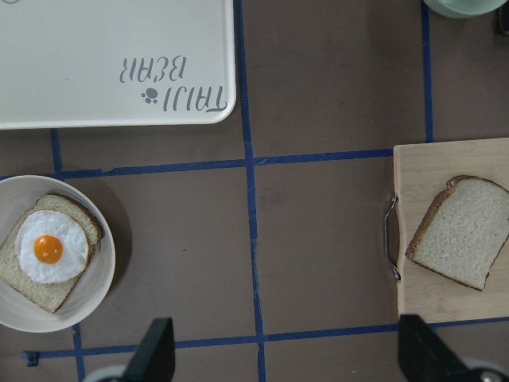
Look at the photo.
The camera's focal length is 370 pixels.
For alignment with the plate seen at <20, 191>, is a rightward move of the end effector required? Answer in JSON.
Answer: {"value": false}
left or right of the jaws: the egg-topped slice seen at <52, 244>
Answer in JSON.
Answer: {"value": "left"}
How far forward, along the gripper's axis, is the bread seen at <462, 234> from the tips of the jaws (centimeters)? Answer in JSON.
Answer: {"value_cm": 30.5}
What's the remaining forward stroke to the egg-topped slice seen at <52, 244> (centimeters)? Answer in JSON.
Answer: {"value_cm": 28.7}
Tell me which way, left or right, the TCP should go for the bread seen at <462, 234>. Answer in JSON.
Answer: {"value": "right"}
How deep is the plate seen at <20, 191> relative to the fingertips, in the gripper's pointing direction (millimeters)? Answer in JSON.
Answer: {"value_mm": 304}
